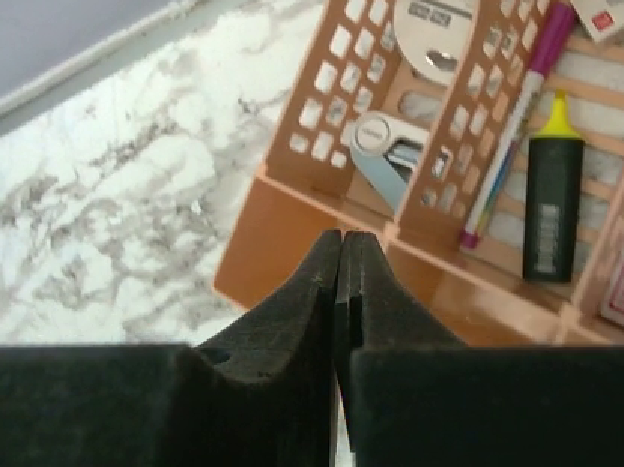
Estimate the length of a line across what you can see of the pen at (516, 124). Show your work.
True size ≈ 13.9 cm
Edges: (464, 244), (568, 5)
Apparent size = √((568 - 464)² + (244 - 5)²) = 261 px
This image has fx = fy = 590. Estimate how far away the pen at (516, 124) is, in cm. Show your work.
Depth = focal length · true size / apparent size = 590 · 13.9 / 261 = 31.4 cm
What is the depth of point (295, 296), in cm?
9.9
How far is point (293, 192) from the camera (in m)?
0.284
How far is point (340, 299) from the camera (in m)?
0.098
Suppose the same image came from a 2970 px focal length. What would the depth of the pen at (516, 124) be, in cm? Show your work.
Depth = focal length · true size / apparent size = 2970 · 13.9 / 261 = 158.2 cm
